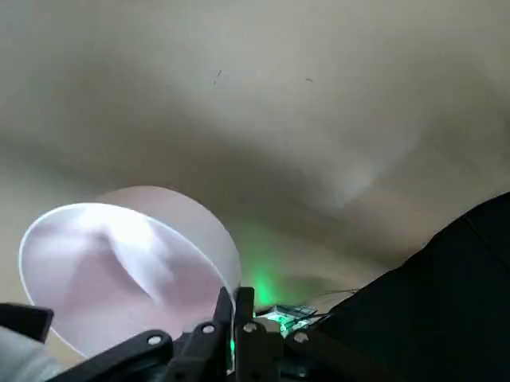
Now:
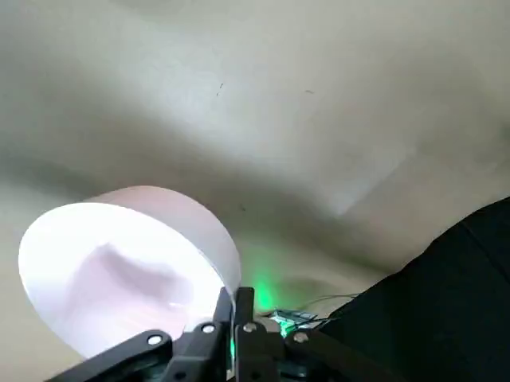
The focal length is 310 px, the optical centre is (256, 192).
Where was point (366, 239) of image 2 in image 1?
[367, 232]
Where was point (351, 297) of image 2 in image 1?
[352, 292]
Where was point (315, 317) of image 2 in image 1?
[316, 312]
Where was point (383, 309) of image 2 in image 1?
[384, 304]
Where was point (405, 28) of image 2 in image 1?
[409, 11]
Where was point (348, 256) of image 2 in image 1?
[349, 250]
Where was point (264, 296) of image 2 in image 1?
[264, 291]
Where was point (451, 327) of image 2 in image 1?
[453, 322]
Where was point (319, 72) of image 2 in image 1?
[321, 58]
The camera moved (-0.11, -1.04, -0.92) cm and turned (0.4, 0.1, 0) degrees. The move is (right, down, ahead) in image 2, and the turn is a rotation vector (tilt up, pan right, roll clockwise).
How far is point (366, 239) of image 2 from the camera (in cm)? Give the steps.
Same point in image 1: (367, 232)
Lens distortion: small
Corrected for the turn = (367, 232) rotated by (-0.4, -0.1, 0) degrees = (366, 234)
Shift in y = 234 - 239 = -5 px, too small to triangulate
Estimated depth ~ 63.4 cm
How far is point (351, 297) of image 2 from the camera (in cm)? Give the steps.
Same point in image 1: (352, 292)
Lens distortion: small
Corrected for the turn = (352, 292) rotated by (-0.4, -0.1, 0) degrees = (352, 294)
Shift in y = 294 - 297 = -3 px, too small to triangulate
Estimated depth ~ 82.9 cm
